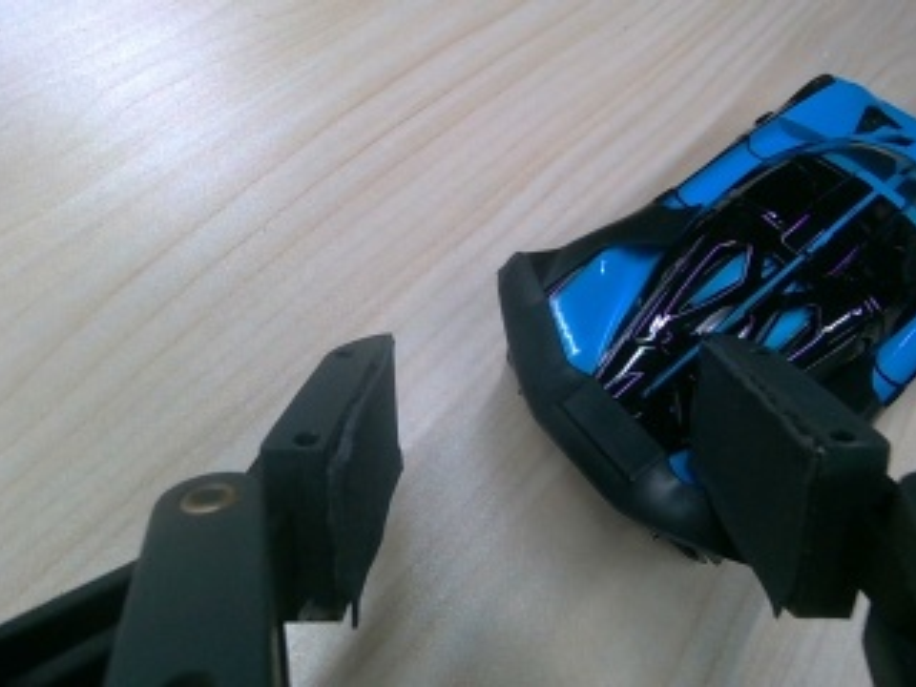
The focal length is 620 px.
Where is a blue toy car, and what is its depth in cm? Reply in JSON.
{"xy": [834, 247], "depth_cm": 12.7}
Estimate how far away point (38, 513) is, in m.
0.12
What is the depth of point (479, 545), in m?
0.12
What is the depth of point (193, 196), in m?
0.16
